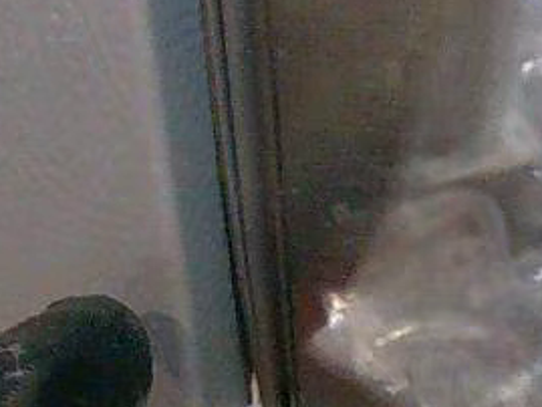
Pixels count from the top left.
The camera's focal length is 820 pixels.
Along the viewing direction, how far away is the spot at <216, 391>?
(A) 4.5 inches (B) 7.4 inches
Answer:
(A)
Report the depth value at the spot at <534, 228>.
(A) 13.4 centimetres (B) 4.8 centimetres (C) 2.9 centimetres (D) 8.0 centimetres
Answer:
(D)
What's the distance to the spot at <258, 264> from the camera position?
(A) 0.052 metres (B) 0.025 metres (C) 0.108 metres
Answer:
(C)
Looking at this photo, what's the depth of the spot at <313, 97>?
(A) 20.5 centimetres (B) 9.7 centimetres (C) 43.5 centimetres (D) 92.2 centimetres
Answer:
(B)
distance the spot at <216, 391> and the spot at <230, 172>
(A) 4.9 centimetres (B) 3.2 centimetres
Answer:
(B)
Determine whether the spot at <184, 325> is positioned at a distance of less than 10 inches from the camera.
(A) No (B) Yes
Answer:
(B)
